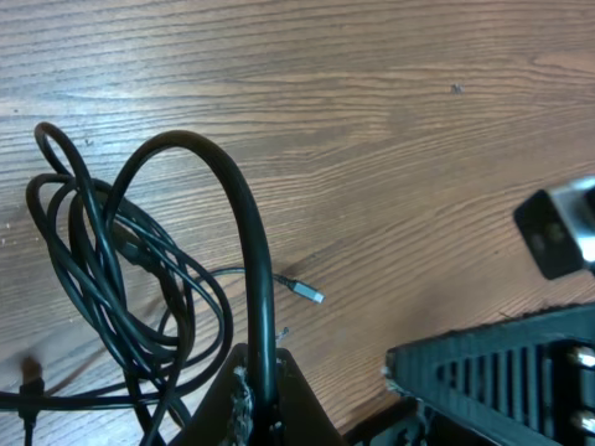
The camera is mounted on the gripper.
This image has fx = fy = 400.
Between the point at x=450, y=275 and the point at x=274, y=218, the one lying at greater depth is the point at x=450, y=275.
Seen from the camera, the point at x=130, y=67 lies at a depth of 30 cm.
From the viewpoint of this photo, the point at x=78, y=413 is 29 cm away.
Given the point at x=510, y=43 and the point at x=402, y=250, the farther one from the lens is the point at x=510, y=43.
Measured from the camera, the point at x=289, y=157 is 38 cm away.
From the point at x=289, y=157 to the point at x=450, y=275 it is 26 cm.
